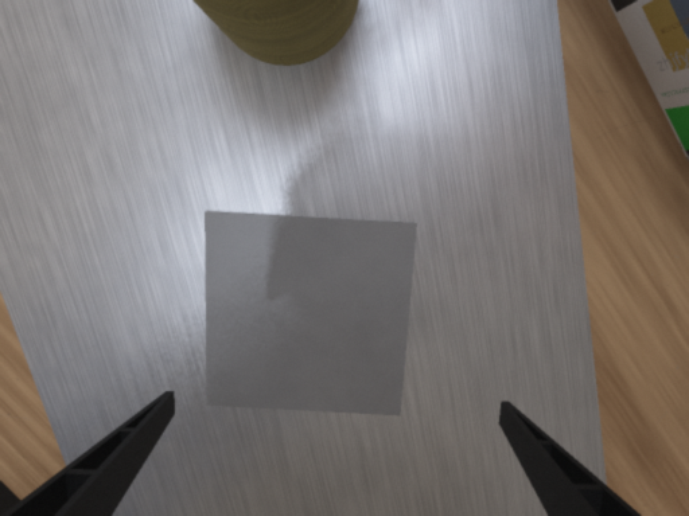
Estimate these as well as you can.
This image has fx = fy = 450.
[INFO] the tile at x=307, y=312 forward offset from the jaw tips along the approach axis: 8.5cm
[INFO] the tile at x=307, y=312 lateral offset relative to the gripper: Left: 1.6cm
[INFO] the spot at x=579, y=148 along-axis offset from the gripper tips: 8.7cm
